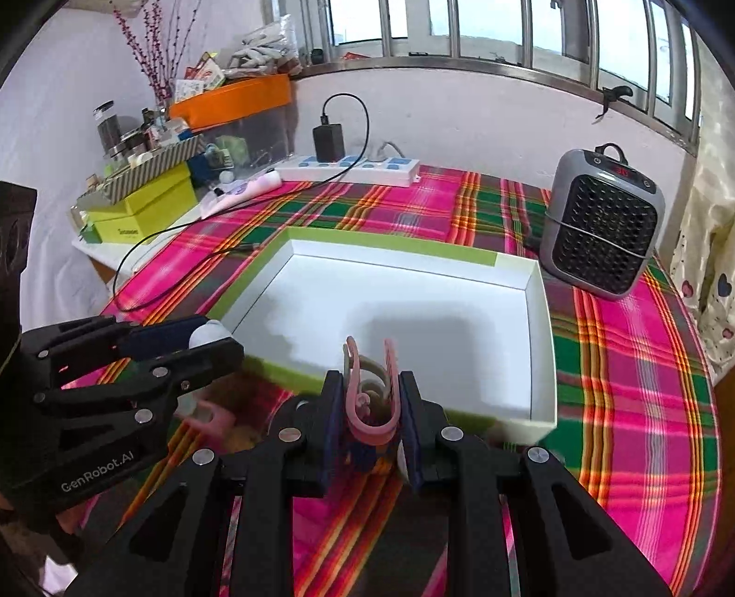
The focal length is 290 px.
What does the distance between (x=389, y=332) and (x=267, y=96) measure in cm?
53.9

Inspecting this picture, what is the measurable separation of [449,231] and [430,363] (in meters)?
0.175

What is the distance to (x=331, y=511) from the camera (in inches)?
4.93

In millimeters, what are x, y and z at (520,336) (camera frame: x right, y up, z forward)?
(119, -29, 198)

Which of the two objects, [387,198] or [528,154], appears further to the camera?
[528,154]

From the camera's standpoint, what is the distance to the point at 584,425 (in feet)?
0.458

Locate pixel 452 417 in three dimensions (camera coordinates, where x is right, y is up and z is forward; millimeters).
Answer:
(43, -60, 131)

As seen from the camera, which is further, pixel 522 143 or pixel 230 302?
pixel 522 143

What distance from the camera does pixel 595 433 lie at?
133 mm

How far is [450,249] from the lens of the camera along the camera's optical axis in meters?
0.232

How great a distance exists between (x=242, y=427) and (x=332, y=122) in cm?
63.0

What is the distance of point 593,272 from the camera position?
205 millimetres

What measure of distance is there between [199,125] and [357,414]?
0.635 m

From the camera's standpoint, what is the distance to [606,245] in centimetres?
18.4

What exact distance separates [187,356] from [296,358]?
101mm

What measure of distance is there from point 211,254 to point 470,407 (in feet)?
1.055

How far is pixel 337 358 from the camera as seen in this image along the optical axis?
0.199 meters

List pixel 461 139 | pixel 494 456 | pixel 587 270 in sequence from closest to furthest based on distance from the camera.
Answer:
pixel 494 456 < pixel 587 270 < pixel 461 139

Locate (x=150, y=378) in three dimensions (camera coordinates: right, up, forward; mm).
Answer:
(-86, -31, 86)

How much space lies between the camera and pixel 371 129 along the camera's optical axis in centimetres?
54.4

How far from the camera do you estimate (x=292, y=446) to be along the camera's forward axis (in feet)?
0.233

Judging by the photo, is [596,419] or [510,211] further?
[510,211]

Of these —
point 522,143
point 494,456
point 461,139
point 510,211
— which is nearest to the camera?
point 494,456
